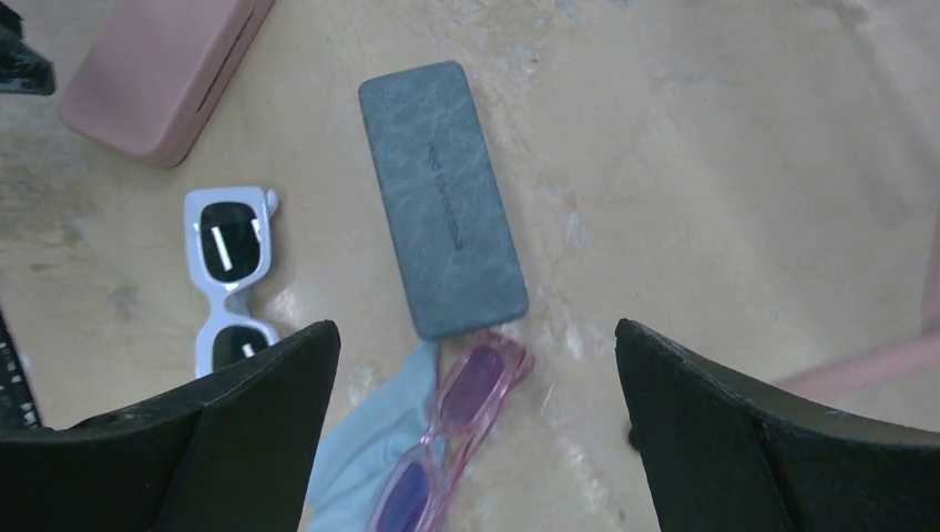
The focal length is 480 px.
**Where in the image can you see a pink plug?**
The camera can't see the pink plug from here.

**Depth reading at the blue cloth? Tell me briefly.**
Roughly 28.4 cm from the viewpoint.

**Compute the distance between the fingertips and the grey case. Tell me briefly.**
14.4 cm, roughly.

